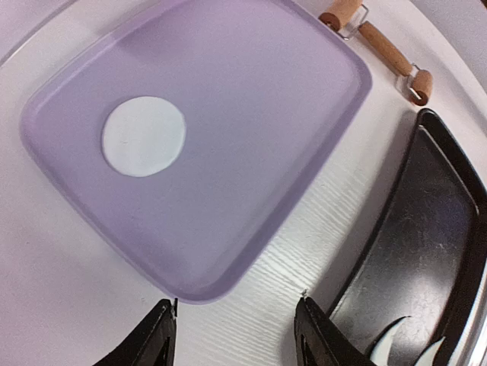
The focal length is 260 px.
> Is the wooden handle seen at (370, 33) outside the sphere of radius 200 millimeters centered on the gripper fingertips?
yes
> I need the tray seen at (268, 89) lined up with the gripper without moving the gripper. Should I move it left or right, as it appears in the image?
left
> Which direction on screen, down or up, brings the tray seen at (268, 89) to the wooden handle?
up
